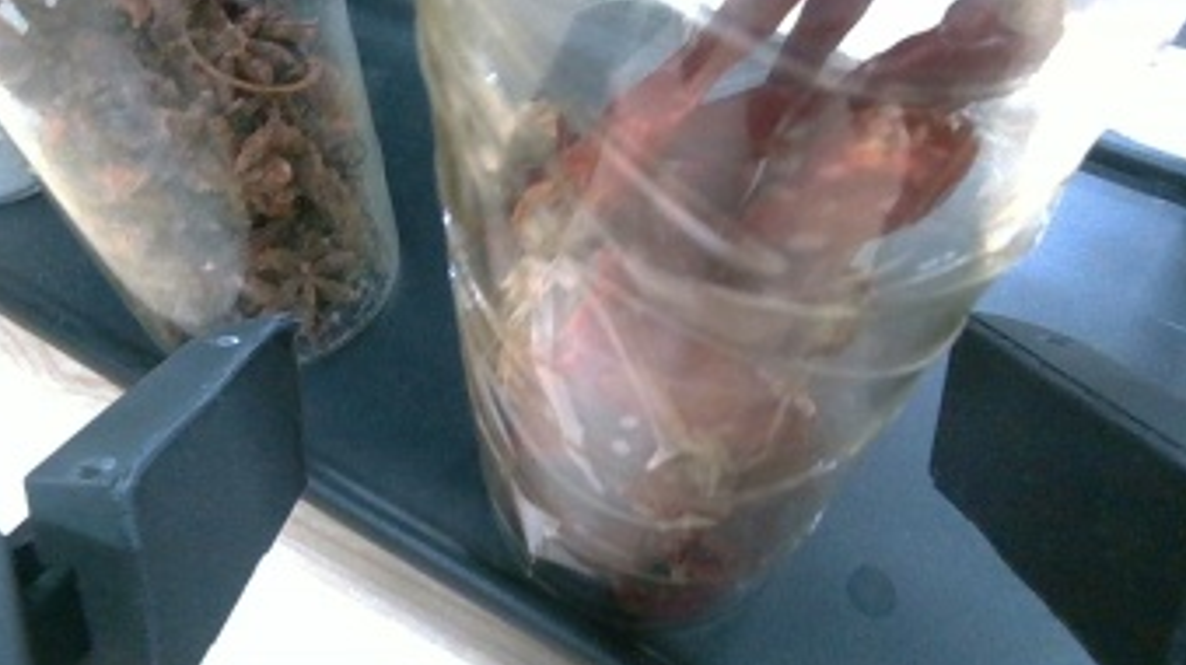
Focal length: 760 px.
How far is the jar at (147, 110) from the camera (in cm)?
13.6
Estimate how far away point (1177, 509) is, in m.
0.062
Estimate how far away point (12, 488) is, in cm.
16.9
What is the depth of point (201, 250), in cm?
14.8
